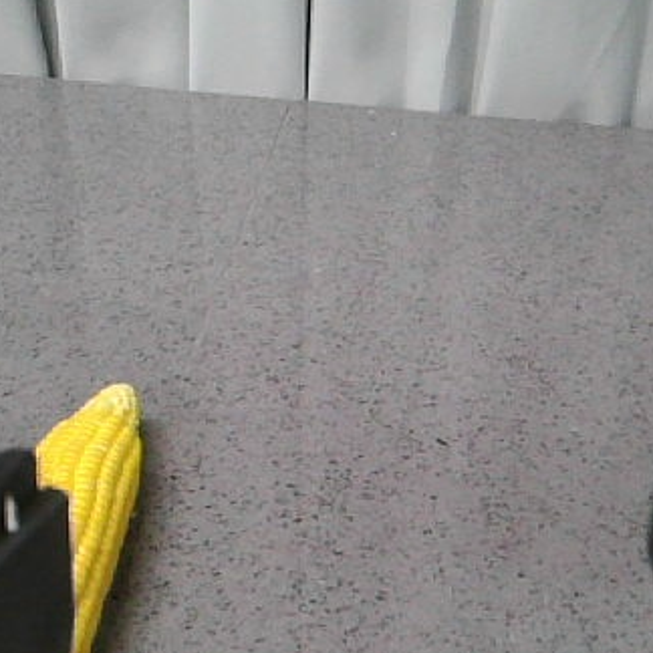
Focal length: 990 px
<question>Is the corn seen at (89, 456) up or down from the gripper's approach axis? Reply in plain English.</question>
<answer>To aim directly at the corn seen at (89, 456), the end effector must shift, in its own frame, down.</answer>
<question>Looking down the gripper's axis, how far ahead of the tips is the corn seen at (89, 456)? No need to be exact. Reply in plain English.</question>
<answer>Along the tool axis, the corn seen at (89, 456) sits beyond the tool tip by 22 cm.</answer>
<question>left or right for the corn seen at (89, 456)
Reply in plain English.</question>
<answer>With the gripper as reference, the corn seen at (89, 456) sits to the left.</answer>
